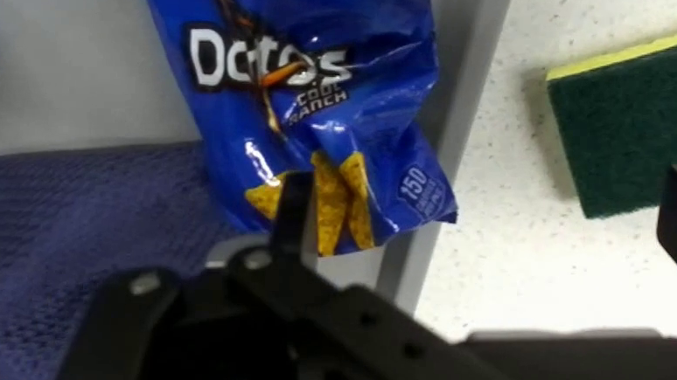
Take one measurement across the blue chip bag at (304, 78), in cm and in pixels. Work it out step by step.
Actual size ≈ 9.4 cm
Edge pixels: (180, 88), (438, 69)
Size in the image = √((438 - 180)² + (88 - 69)²) = 259 px
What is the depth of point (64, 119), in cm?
29.0
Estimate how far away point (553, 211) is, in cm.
29.8
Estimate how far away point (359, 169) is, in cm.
22.0
